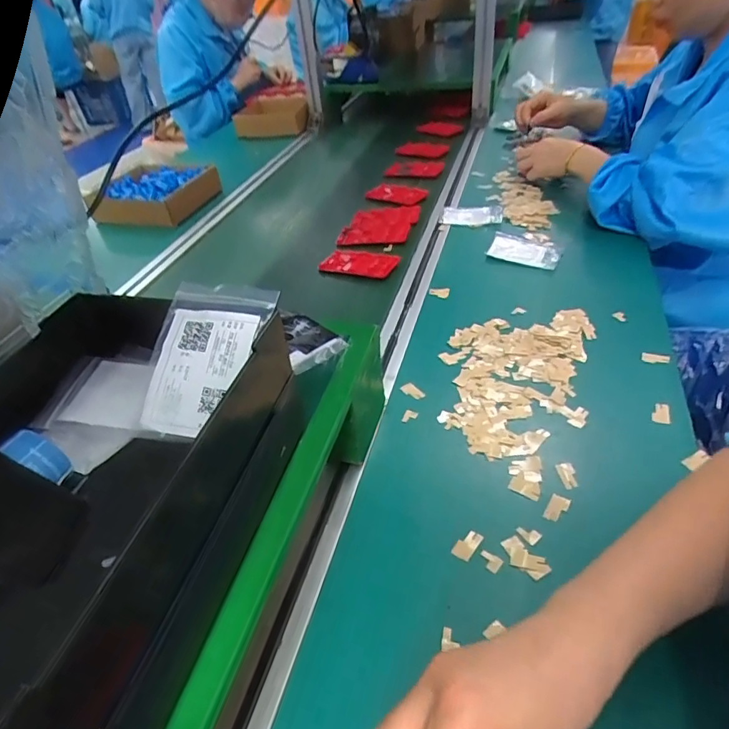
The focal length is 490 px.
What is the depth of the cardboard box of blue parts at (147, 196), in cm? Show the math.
Edges: (105, 194), (220, 194)
Physical span: about 24.3 cm
Apparent span = 220 - 105 = 115 px
Distance from the camera = focal length * physical span / apparent span = 490 * 24.3 / 115 = 103.5 cm
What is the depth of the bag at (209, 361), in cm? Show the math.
Edges: (232, 286), (173, 435)
Physical span: about 10.0 cm
Apparent span = sqrt((232 - 173)^2 + (435 - 286)^2) = 160 px
Distance from the camera = focal length * physical span / apparent span = 490 * 10.0 / 160 = 30.6 cm
